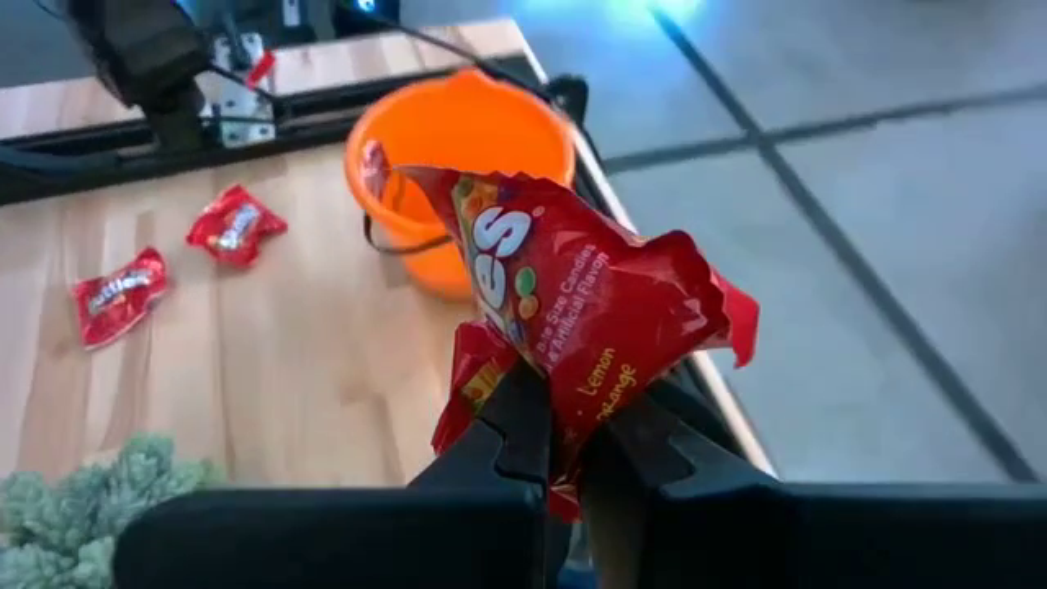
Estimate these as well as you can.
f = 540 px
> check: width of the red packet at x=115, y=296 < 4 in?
Yep
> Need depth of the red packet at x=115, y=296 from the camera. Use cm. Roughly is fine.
44 cm
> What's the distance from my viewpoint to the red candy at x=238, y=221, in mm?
489 mm
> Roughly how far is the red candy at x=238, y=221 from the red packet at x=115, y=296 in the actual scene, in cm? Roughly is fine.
11 cm
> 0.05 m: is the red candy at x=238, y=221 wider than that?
Yep
